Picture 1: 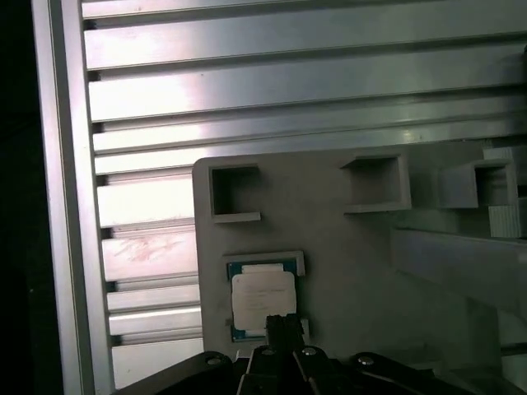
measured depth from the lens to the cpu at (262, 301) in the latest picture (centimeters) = 22.0
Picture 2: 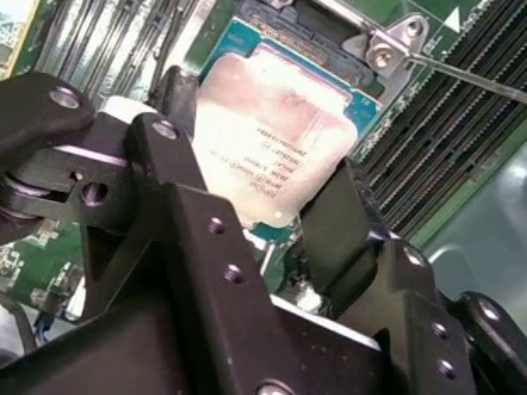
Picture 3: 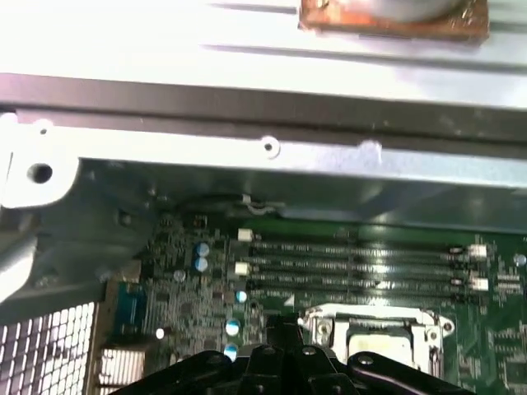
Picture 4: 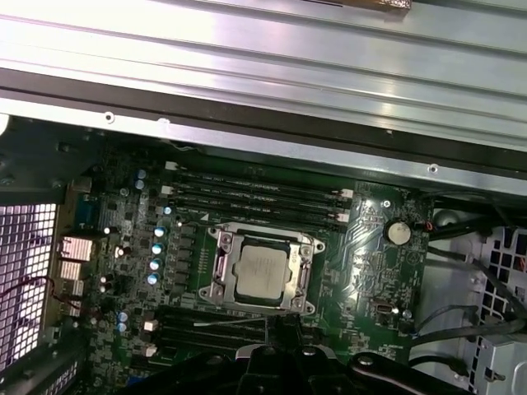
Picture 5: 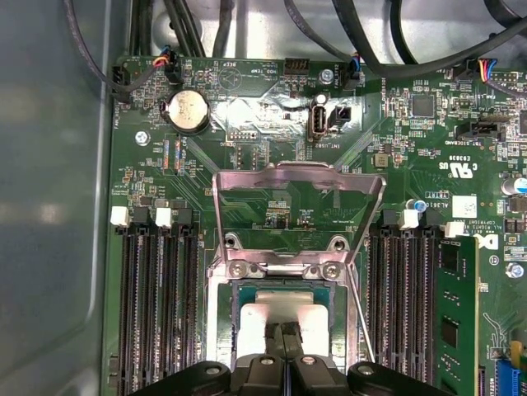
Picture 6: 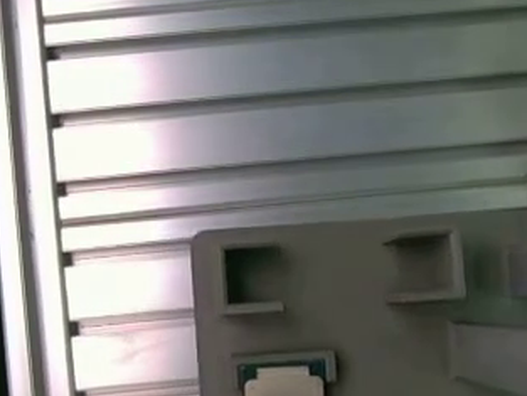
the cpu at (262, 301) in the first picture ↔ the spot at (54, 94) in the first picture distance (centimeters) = 21.7
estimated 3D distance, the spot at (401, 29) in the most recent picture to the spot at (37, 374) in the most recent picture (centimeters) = 28.9
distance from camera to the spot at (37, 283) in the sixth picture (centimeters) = 37.6
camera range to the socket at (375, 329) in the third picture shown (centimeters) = 20.5
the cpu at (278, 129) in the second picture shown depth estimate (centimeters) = 14.2
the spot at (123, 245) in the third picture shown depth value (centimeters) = 14.3
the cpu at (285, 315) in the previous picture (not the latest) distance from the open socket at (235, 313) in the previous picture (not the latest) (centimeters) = 2.5
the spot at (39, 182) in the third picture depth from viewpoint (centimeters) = 7.3
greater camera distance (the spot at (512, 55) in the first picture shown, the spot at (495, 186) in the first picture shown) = spot at (512, 55) in the first picture shown
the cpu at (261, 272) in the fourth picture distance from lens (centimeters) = 28.1
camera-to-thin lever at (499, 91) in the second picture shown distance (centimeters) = 19.6
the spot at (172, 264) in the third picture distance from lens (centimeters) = 21.5
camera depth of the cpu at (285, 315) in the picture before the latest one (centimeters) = 15.9
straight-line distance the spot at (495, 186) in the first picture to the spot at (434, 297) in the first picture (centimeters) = 8.9
